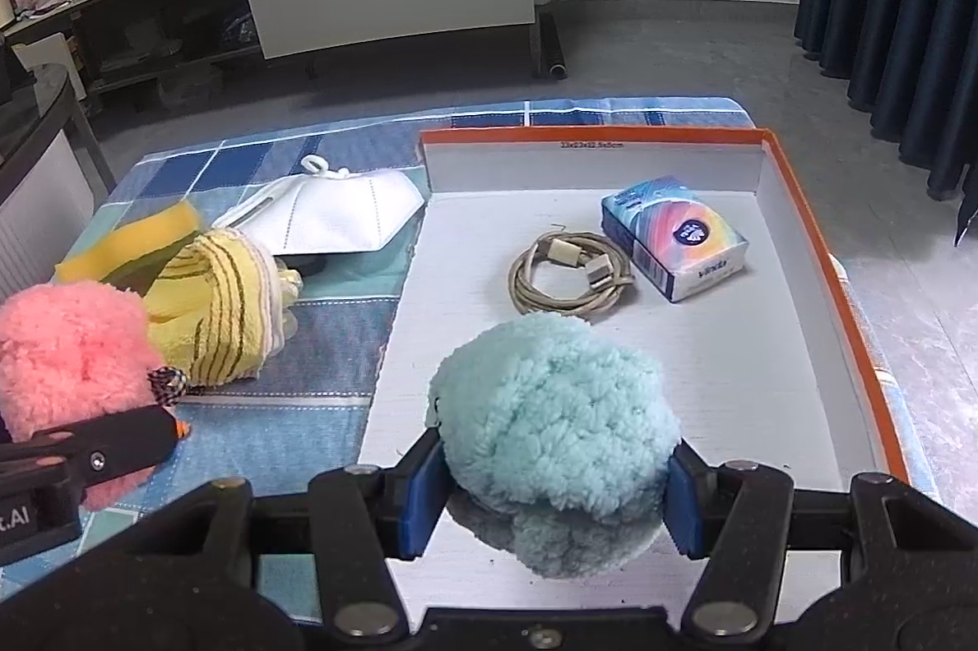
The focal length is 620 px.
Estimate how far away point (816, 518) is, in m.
0.083
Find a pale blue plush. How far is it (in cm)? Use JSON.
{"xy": [554, 429], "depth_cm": 10.7}
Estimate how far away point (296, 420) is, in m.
0.290
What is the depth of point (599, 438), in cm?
10.7
